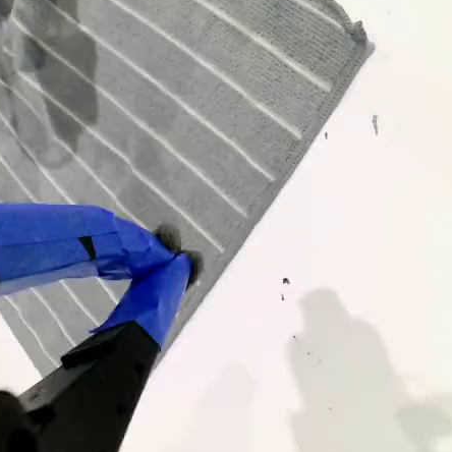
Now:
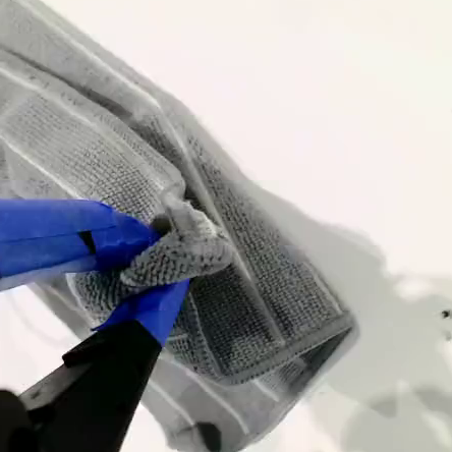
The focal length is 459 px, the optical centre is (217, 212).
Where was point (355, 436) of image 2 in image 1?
[208, 401]
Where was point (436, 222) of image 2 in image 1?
[300, 241]
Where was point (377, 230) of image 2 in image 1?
[261, 238]
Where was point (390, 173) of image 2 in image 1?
[279, 198]
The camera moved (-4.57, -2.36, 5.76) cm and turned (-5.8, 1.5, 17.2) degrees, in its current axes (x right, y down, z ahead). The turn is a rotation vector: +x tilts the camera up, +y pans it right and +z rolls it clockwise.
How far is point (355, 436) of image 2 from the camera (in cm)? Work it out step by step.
Match in image 1: (208, 401)
Lens distortion: small
Without the rotation = (208, 401) rotated by (5.8, -1.5, -17.2) degrees = (244, 345)
Shift in x = 244 - 355 = -111 px
Pixels from centre = 244 - 217 = 27 px
Depth = (focal length * move right - pixels from centre * move ahead) / shift = (459 * (-4.57) - 27 * 5.76) / (-111) = (-2097.63 - 155.52) / (-111) = -2253.15 / (-111) = 20.3 cm
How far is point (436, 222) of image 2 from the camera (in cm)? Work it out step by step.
Match in image 1: (300, 241)
Lens distortion: small
Without the rotation = (300, 241) rotated by (5.8, -1.5, -17.2) degrees = (286, 171)
Shift in x = 286 - 436 = -150 px
Pixels from centre = 286 - 217 = 69 px
Depth = (focal length * move right - pixels from centre * move ahead) / shift = (459 * (-4.57) - 69 * 5.76) / (-150) = (-2097.63 - 397.44) / (-150) = -2495.07 / (-150) = 16.6 cm
